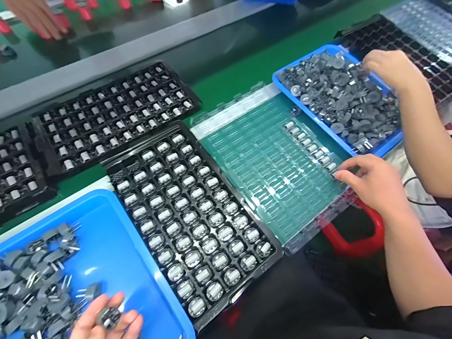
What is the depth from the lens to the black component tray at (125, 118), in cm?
51.8
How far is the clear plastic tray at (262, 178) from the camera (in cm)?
49.5
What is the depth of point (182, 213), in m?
0.405
